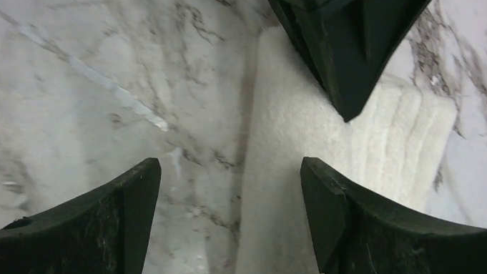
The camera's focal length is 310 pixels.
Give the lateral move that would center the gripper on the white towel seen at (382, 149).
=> About 9.9 cm to the right.
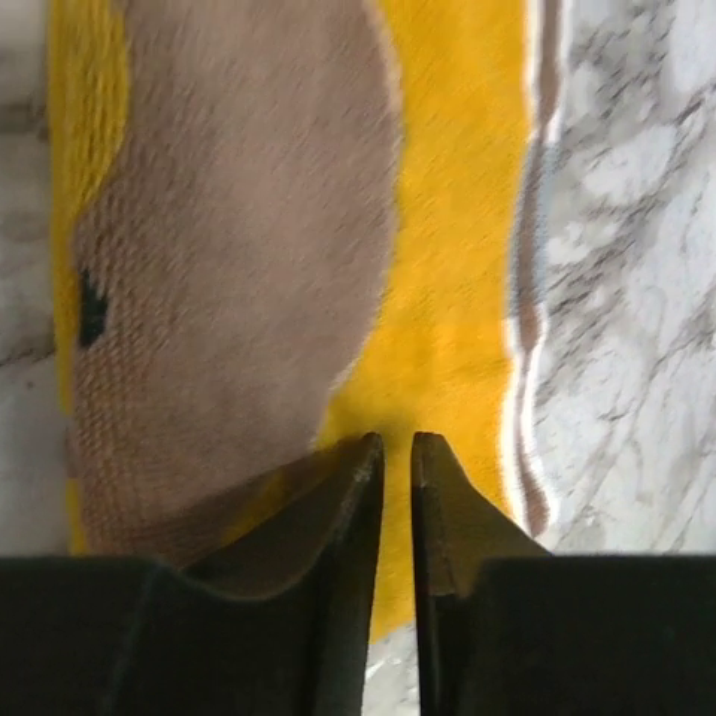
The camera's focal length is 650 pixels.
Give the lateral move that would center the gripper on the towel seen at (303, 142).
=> About 1.6 cm to the left.
